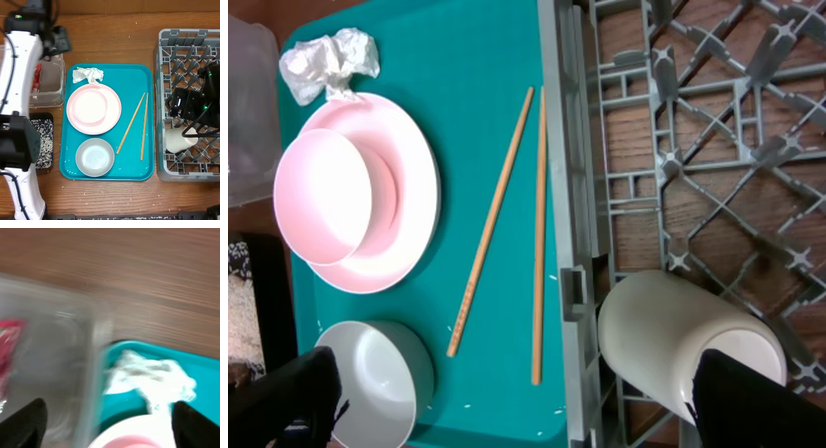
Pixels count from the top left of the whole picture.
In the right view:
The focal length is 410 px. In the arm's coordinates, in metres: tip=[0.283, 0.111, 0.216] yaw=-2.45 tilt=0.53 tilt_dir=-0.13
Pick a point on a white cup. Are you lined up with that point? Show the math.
White cup: pixel (687, 336)
Spot straight below the gripper: (627, 255)
Gap right in the image ≈ 0.041 m
Gap up in the image ≈ -0.021 m
Image right, in the arm's axes = (cos(yaw), sin(yaw)) = (cos(-2.45), sin(-2.45)) = (-0.770, -0.638)
Image up, in the arm's axes = (-sin(yaw), cos(yaw)) = (0.638, -0.770)
Move = gap right · image right + gap up · image up = 0.041 · (-0.770, -0.638) + (-0.021) · (0.638, -0.770) = (-0.045, -0.010) m
Goal = tip + move = (0.283, 0.111) + (-0.045, -0.010) = (0.238, 0.101) m
Distance to move = √((-0.045)² + (-0.010)²) = 0.046 m
Lined up (within 0.02 m)? 0.046 ≥ 0.02, so no
